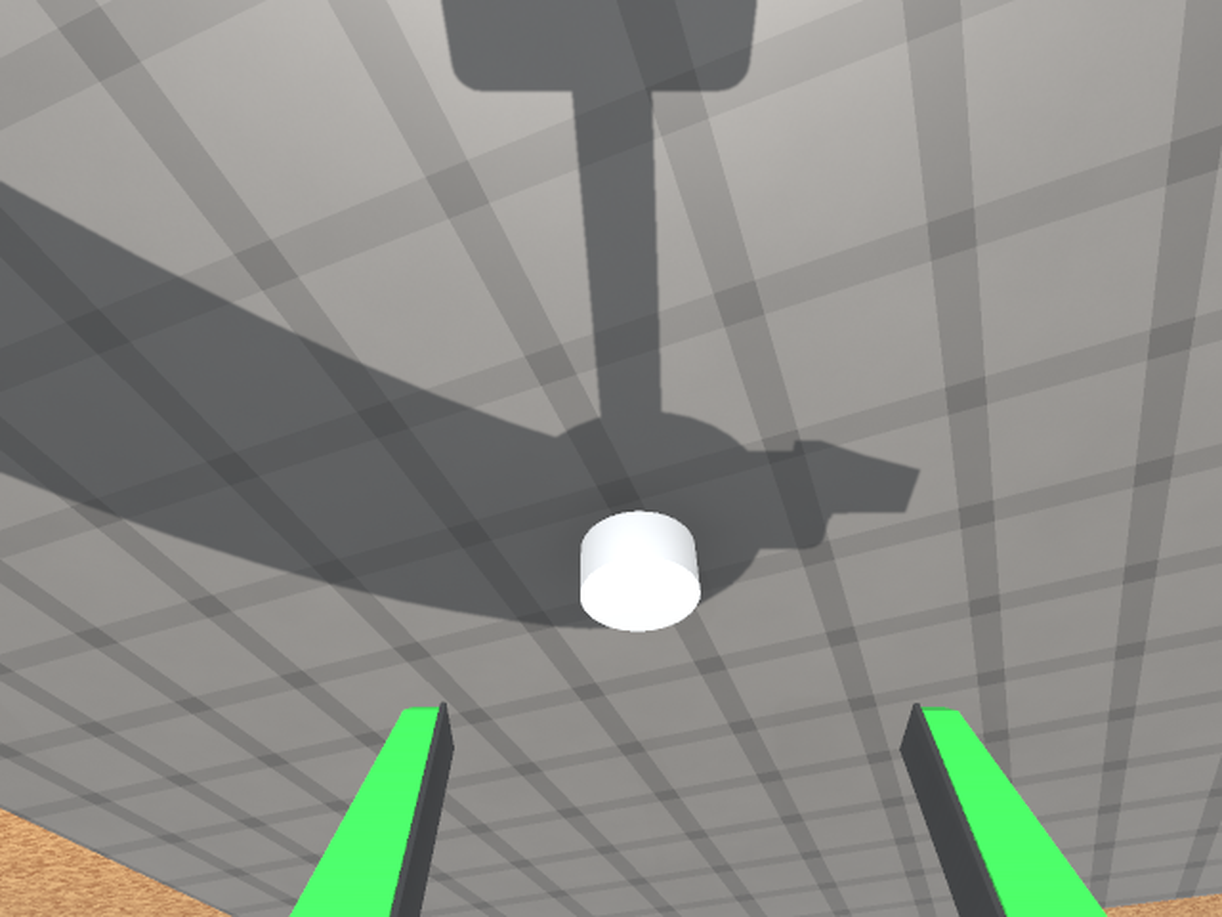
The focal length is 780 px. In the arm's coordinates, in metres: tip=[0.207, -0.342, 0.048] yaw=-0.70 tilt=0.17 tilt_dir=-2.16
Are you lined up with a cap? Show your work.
Cap: at (638, 572)
Where the gripper would land: (649, 380)
Offset right in the picture ≈ -0.002 m
Offset up in the picture ≈ -0.054 m
Picture right, in the arm's axes = (cos(yaw), sin(yaw)) = (cos(-0.70), sin(-0.70)) = (0.765, -0.644)
Picture up, in the arm's axes = (-sin(yaw), cos(yaw)) = (0.644, 0.765)
Move = offset right × picture right + offset up × picture up = -0.002 × (0.765, -0.644) + (-0.054) × (0.644, 0.765) = (-0.036, -0.040) m
Goal = tip + move = (0.207, -0.342) + (-0.036, -0.040) = (0.171, -0.382) m
Distance to move = √((-0.036)² + (-0.040)²) = 0.054 m
Lined up (within 0.02 m)? 0.054 ≥ 0.02, so no
